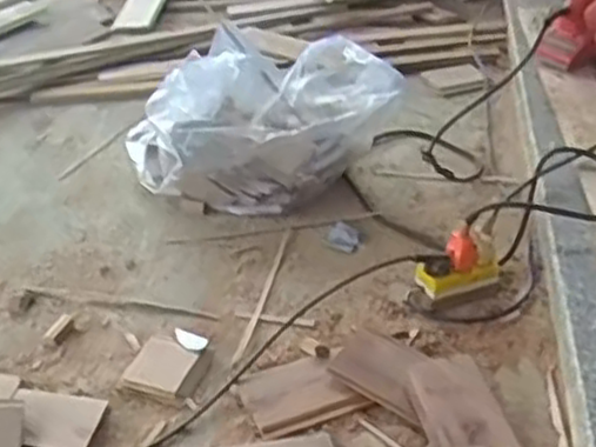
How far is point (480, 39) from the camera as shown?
1820 mm

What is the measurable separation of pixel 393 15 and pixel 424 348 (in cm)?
115.8

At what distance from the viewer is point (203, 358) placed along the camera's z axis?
1.056 meters

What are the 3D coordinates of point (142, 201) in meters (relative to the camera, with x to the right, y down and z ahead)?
(-0.252, -0.035, 1.369)

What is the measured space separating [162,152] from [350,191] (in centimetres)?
31.4

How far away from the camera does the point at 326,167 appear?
1.326 m

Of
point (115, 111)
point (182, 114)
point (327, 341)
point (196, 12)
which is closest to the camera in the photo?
point (327, 341)

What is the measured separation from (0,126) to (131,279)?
1.911ft

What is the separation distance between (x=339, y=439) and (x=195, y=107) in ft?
1.974

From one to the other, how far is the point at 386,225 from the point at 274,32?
762 millimetres

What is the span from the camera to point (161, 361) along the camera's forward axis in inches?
41.49

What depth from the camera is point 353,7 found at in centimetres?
202.6

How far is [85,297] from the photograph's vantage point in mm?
1181

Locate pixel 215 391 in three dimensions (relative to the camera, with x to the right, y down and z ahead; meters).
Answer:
(-0.099, 0.202, 1.020)

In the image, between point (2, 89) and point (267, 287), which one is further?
point (2, 89)

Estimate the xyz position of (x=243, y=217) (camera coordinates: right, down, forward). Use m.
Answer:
(-0.084, -0.010, 1.316)

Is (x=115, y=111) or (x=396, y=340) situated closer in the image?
(x=396, y=340)

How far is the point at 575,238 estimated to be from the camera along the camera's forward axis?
1.063 metres

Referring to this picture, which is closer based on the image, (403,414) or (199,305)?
(403,414)

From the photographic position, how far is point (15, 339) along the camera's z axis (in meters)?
1.099

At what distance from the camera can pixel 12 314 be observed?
1.141 meters

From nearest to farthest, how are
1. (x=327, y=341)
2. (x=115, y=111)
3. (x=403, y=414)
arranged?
(x=403, y=414) → (x=327, y=341) → (x=115, y=111)

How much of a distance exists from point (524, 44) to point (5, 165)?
0.971 m
